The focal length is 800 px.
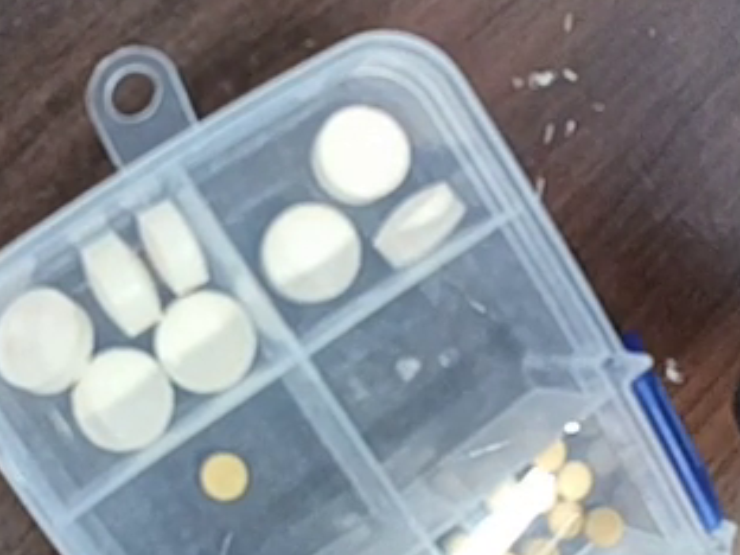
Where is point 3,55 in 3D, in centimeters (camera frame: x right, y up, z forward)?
(-4.9, 3.0, 9.7)

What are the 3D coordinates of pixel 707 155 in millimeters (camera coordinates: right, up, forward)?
(57, 22, 126)

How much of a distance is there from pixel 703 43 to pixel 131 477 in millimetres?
115

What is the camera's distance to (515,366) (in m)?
0.108

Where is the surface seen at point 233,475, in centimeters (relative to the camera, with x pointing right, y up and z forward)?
(-1.7, -2.4, 9.5)

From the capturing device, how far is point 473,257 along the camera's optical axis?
105mm

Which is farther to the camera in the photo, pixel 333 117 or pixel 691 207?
pixel 691 207

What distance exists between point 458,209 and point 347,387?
27 mm

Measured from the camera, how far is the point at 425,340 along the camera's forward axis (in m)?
0.106

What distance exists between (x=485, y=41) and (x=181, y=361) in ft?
0.212

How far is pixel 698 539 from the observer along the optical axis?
10.0 centimetres

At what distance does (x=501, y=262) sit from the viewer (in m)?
0.107

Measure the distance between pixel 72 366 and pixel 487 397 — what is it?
0.055 meters

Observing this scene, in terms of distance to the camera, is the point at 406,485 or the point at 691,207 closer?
the point at 406,485

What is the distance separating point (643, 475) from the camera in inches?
3.99

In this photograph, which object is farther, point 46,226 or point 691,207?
point 691,207

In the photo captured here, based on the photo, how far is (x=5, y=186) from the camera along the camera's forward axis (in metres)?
0.096

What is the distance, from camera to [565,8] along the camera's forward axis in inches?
4.76

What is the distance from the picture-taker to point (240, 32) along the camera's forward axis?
106 mm

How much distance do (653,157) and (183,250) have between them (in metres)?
0.075
